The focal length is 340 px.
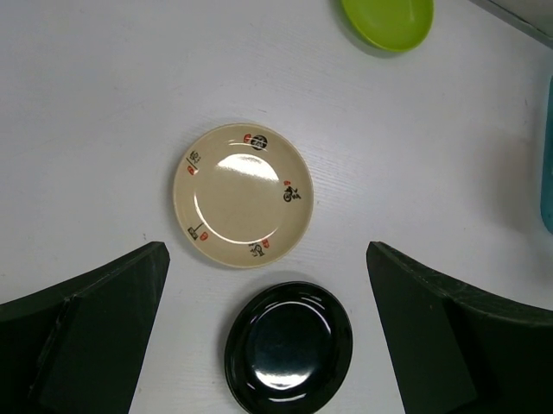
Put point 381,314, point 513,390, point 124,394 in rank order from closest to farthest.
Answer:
point 513,390 < point 124,394 < point 381,314

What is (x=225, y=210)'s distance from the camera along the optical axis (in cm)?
35.4

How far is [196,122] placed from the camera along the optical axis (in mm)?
350

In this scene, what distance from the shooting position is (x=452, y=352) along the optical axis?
0.260ft

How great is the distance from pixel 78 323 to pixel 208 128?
29.5 centimetres

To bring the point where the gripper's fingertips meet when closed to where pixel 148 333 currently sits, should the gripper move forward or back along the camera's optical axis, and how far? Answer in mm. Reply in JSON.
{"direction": "back", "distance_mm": 20}

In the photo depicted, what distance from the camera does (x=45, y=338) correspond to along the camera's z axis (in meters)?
0.073

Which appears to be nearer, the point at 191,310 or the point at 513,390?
the point at 513,390

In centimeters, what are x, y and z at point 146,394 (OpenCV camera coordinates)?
(-12.7, 17.6, 32.2)

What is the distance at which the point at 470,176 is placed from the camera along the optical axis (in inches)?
19.32

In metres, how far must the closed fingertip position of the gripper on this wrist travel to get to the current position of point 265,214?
0.221

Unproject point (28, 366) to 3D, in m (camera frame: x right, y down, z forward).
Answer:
(-0.051, 0.032, 0.068)

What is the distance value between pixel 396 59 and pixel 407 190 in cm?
17.7

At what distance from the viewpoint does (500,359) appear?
0.062 meters

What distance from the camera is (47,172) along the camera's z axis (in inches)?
11.84

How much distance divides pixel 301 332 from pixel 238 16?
357 millimetres

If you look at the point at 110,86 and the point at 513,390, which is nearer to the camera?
the point at 513,390

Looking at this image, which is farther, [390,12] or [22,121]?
[390,12]

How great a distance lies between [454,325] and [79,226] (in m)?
0.321

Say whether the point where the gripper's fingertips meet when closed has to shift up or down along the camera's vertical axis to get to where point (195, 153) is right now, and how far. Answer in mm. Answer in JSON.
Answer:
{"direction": "up", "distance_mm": 74}

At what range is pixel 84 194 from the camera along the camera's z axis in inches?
12.22

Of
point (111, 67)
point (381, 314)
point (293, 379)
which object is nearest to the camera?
point (381, 314)

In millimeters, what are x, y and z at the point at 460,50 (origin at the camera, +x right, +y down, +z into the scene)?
(269, -240, 496)

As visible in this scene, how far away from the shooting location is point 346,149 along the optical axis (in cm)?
41.5

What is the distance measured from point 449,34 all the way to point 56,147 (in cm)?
52.9

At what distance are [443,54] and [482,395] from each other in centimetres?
52.8

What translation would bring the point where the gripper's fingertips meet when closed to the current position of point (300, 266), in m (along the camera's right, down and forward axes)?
(0.030, 0.047, 0.236)
